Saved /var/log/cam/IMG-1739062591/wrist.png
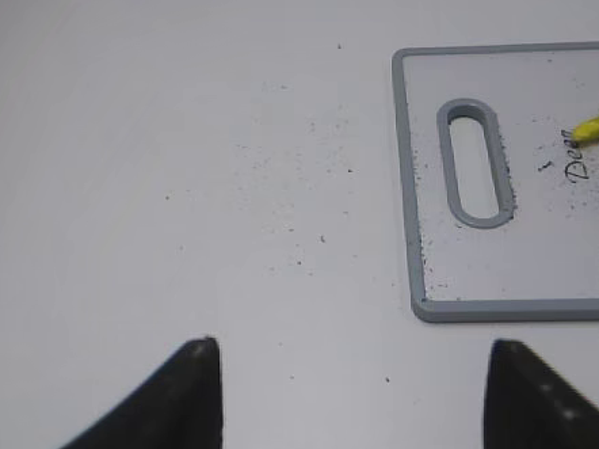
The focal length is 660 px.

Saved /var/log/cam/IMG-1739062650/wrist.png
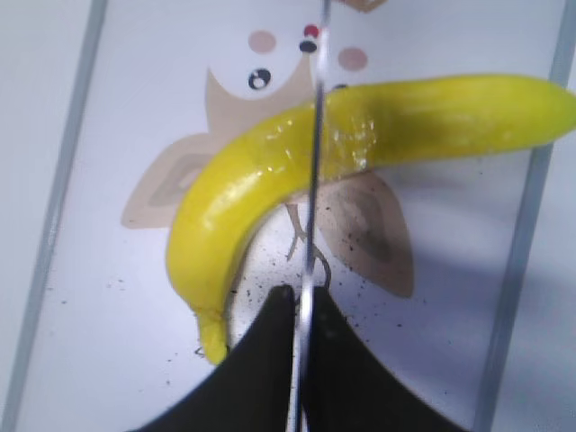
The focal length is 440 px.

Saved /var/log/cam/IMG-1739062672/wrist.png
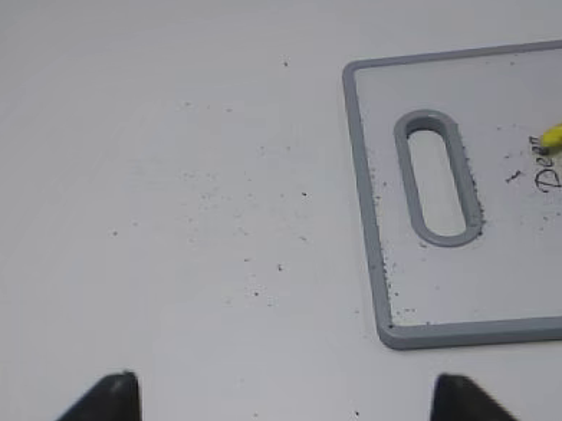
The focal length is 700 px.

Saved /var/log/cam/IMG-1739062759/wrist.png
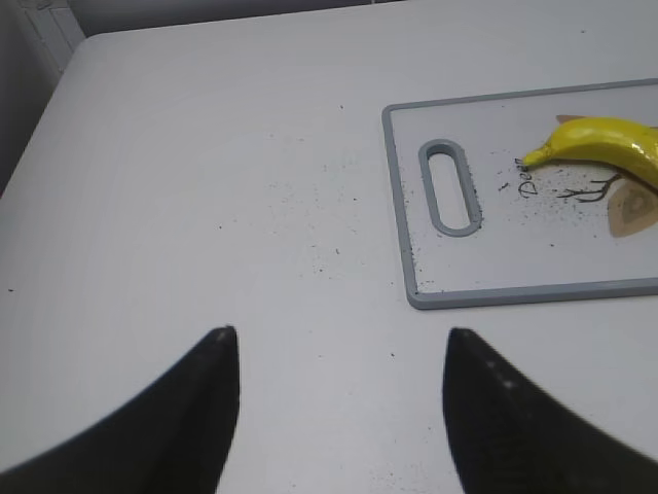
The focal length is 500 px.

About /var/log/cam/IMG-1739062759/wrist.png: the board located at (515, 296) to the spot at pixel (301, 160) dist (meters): 0.226
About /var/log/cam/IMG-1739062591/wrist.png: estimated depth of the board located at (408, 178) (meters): 0.422
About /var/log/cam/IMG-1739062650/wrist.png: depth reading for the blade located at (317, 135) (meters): 0.175
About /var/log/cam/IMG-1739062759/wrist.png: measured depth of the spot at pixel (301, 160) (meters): 0.473
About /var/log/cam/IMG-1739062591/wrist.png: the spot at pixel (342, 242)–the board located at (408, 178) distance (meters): 0.064
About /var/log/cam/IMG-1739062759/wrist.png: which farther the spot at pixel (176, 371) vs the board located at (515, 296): board located at (515, 296)
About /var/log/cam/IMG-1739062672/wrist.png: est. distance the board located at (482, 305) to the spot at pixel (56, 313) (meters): 0.233
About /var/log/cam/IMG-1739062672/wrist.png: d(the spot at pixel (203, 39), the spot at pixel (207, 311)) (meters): 0.245
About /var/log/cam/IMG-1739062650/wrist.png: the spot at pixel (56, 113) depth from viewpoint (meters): 0.224
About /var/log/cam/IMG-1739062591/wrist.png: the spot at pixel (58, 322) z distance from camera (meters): 0.381
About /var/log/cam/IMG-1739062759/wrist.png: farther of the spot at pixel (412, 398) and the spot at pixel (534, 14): spot at pixel (534, 14)
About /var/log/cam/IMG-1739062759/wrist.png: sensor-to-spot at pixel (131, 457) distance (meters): 0.075
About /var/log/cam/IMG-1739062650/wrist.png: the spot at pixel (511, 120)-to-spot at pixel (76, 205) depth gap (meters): 0.052
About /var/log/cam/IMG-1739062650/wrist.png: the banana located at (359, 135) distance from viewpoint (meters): 0.174
